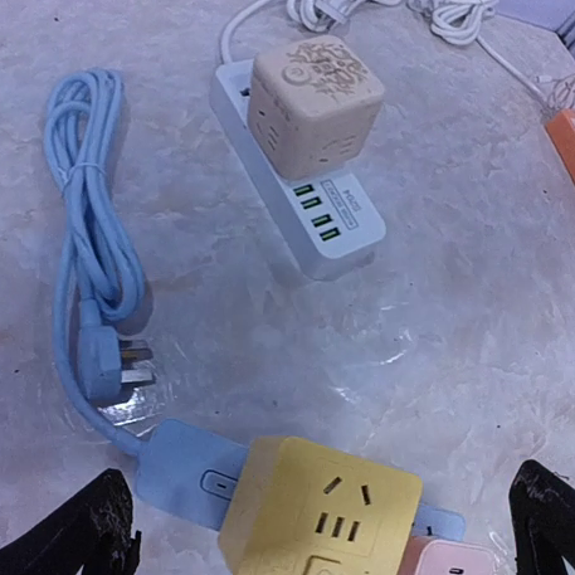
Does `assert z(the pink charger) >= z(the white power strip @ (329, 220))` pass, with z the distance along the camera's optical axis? No
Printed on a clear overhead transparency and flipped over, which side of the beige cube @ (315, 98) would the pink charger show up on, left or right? Left
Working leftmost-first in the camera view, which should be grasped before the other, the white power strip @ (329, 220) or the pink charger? The white power strip
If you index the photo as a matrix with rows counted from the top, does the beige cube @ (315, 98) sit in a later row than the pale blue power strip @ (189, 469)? No
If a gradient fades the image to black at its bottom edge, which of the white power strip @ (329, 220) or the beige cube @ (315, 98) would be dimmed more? The white power strip
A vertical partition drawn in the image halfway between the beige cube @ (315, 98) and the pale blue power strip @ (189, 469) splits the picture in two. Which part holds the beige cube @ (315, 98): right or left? Right
